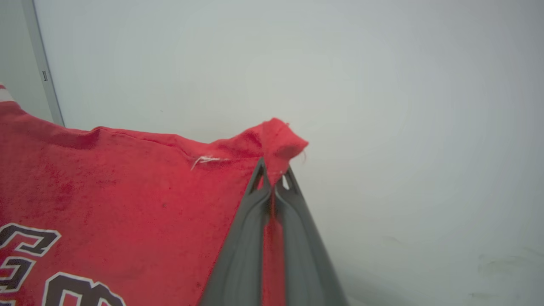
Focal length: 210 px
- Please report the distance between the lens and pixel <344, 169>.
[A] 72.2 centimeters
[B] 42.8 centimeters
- [B]
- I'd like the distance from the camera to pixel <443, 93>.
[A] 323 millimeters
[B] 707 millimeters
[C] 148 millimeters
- [A]
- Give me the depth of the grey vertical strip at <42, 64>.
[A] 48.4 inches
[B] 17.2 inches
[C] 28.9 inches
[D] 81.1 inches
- [C]
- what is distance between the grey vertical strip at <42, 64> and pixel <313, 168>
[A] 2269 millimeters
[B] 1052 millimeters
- [B]
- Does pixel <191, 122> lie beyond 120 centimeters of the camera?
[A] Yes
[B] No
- [B]
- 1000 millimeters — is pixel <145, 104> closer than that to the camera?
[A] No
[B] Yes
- [B]
